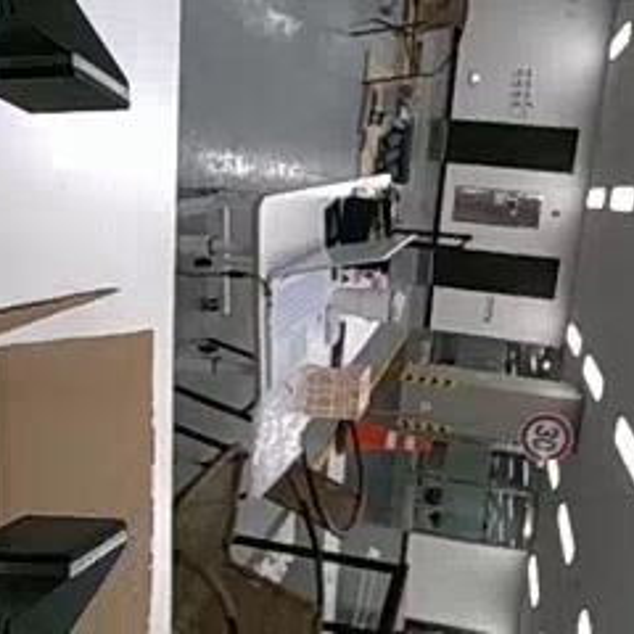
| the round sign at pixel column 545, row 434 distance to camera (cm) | 493.5 |
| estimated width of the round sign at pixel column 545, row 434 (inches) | 16.9 |
